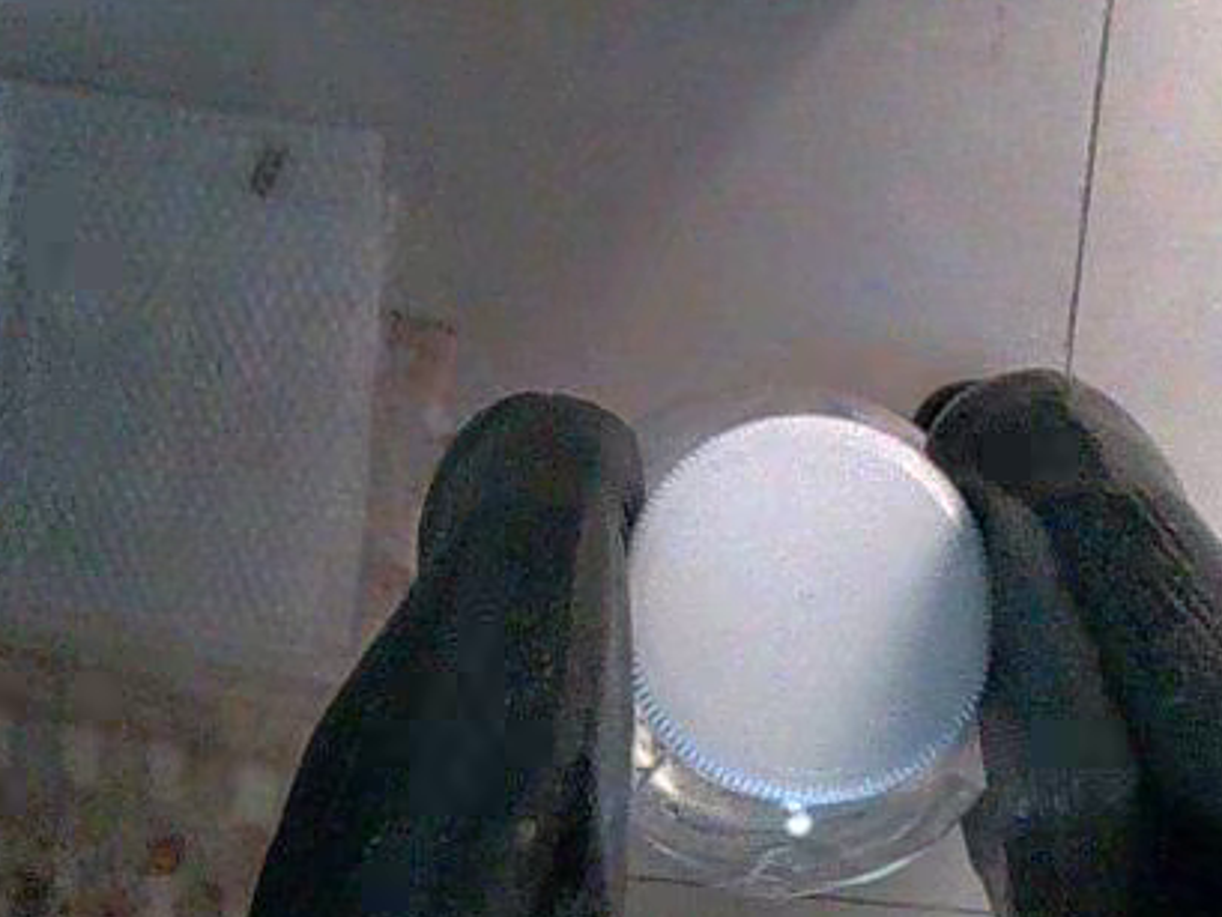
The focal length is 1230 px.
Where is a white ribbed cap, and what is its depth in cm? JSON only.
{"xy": [805, 557], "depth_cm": 8.7}
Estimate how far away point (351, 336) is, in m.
0.63
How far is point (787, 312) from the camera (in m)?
0.62
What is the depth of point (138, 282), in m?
0.63
